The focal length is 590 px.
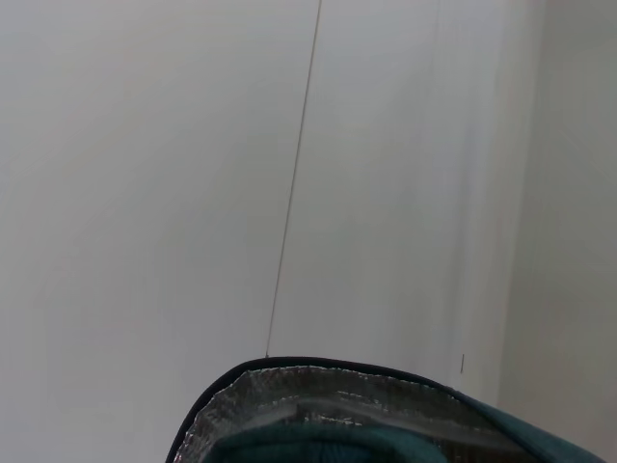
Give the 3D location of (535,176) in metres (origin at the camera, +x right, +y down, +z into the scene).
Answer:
(0.629, -0.157, 1.594)

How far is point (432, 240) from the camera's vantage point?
3.395 ft

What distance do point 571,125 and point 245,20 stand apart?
126.9cm

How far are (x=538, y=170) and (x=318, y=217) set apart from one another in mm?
1087

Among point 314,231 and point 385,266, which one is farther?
point 385,266

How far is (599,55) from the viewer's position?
158.1 cm

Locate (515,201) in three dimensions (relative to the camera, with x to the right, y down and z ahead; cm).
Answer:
(54.8, -8.5, 152.1)

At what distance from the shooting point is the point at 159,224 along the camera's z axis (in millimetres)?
499

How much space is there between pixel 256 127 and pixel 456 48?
60.6 centimetres

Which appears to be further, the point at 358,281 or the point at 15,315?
the point at 358,281

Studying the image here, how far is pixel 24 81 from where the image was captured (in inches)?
15.35

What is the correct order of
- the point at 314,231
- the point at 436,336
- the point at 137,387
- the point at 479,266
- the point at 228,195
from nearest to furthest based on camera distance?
the point at 137,387, the point at 228,195, the point at 314,231, the point at 436,336, the point at 479,266

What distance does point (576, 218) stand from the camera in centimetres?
152.7

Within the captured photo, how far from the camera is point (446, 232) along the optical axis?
1.095 metres

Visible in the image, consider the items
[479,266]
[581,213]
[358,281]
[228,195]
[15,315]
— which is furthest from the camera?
[581,213]

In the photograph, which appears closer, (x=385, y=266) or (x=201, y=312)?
(x=201, y=312)

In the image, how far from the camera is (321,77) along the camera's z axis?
0.696 metres

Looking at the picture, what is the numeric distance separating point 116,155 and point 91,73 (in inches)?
2.45

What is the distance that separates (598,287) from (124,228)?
1.340 m

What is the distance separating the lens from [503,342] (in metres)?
1.548

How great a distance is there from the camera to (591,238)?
1503 mm

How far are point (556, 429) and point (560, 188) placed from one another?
0.613 meters

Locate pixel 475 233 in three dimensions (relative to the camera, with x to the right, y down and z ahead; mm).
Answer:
(367, -1, 1245)
